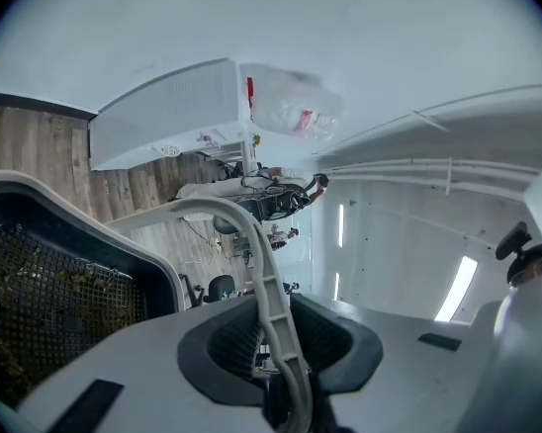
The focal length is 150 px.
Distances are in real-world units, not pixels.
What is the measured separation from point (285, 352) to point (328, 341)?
0.036 m

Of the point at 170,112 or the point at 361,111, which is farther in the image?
the point at 361,111

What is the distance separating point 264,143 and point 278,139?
22.5cm

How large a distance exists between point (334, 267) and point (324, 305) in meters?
5.806

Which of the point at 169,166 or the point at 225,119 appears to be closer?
the point at 225,119

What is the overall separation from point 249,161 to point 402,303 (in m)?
4.089

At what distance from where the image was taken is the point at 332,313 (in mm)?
71

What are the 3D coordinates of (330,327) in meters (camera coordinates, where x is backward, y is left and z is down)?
(-0.063, -0.031, 0.058)

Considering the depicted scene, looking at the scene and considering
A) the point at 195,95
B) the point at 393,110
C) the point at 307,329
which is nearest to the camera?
the point at 307,329

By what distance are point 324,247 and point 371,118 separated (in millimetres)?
4658

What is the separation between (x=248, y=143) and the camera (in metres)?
1.488

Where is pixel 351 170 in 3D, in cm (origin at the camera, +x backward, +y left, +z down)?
(-279.7, -165.2, -96.5)

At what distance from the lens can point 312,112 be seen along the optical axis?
591 millimetres

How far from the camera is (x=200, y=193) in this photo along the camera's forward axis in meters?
1.327

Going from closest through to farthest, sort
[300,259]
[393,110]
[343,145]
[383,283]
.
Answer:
[393,110] → [343,145] → [383,283] → [300,259]

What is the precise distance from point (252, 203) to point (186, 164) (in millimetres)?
1148

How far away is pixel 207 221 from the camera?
2.060 metres

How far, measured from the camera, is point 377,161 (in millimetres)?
1998

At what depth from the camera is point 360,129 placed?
1.432 meters

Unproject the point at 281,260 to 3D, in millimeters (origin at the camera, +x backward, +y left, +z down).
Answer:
(-5183, -370, 1578)

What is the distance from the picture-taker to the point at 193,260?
155.6 centimetres

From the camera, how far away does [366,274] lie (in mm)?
3614
